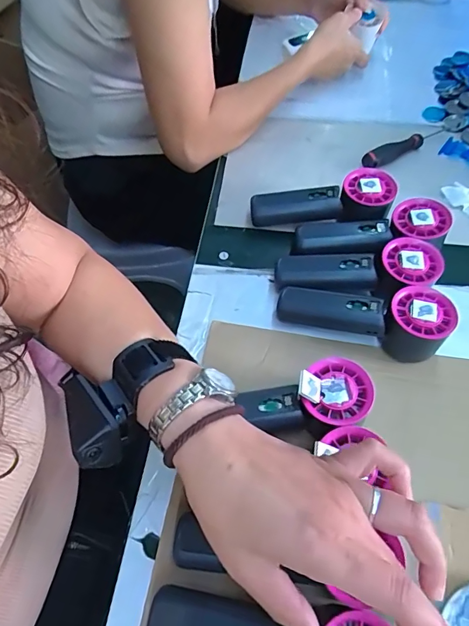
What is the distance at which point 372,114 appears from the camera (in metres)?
0.61

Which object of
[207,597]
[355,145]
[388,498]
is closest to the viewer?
[388,498]

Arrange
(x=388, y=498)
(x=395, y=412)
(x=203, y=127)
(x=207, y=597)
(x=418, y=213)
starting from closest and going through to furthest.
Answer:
(x=388, y=498) < (x=207, y=597) < (x=395, y=412) < (x=418, y=213) < (x=203, y=127)

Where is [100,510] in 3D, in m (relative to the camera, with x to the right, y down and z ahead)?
(-0.125, 0.184, 0.397)

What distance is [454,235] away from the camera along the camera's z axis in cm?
49.8

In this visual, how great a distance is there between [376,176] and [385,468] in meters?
0.33

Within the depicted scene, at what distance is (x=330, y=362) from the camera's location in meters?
0.35

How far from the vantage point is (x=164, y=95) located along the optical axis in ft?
1.67

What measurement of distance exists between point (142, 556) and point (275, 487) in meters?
0.16

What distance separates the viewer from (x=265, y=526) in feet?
0.74

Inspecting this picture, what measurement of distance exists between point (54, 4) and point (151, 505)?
592 mm

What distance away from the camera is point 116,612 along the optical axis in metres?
0.31

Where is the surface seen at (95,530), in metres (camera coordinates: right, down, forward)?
(-0.126, 0.198, 0.387)

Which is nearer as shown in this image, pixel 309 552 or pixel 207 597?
pixel 309 552

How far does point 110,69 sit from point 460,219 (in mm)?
499

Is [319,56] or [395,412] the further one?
[319,56]

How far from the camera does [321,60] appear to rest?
61.4cm

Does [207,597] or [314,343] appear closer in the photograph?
[207,597]

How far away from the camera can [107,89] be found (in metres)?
0.61

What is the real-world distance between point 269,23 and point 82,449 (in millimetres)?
803

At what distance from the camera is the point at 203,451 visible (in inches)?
9.75

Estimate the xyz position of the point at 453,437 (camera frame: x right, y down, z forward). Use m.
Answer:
(0.199, 0.113, 0.386)

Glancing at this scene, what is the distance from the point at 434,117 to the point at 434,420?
0.45 metres
